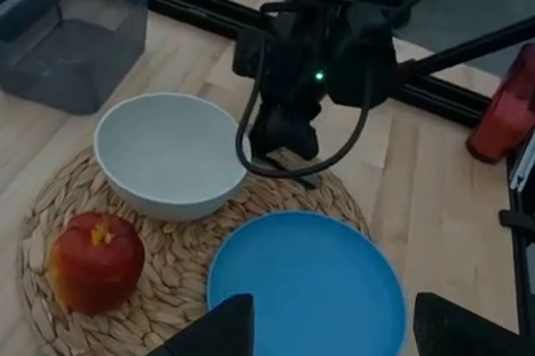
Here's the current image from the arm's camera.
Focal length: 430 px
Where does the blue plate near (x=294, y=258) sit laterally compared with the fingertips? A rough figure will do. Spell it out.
Left two centimetres.
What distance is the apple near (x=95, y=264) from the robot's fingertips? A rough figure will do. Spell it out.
Twenty-eight centimetres.
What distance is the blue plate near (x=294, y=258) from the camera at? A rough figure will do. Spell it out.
Forty-six centimetres.
